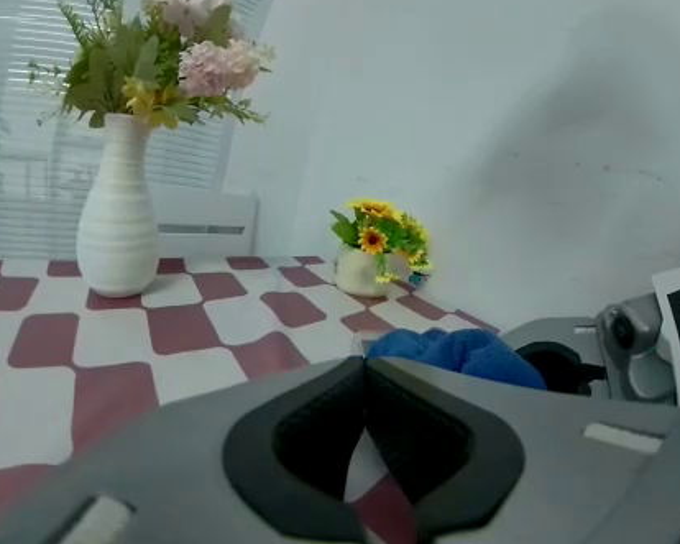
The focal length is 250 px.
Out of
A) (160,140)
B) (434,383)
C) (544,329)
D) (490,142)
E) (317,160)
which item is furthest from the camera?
(317,160)

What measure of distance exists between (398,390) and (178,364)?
0.642ft

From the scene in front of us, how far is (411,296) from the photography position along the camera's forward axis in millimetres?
451

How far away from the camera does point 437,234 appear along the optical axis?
46.5cm

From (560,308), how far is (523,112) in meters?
0.338

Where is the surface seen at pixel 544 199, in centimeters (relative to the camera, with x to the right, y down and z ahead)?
(32.6, -10.8, 30.8)

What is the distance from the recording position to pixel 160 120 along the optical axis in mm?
187

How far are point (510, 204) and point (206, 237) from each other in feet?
2.583

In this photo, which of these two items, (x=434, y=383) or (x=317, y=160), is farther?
(x=317, y=160)

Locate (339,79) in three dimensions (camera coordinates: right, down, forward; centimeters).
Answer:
(-1.3, -62.1, 66.1)

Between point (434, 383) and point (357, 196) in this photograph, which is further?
point (357, 196)

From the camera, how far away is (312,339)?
0.903ft

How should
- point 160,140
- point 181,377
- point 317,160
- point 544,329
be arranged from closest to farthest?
point 544,329
point 181,377
point 160,140
point 317,160

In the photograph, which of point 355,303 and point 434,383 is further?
point 355,303

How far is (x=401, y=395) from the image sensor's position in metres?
0.083

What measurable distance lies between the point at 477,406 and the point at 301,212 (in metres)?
0.835

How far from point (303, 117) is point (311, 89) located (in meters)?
0.105

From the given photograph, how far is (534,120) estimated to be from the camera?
295 mm

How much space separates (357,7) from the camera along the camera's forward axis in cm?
57.5

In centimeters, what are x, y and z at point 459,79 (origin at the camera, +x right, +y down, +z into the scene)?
(24.2, -39.3, 38.2)

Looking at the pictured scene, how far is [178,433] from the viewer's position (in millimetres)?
57

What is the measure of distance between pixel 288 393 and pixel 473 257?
0.425 m

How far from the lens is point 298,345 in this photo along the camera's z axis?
258mm
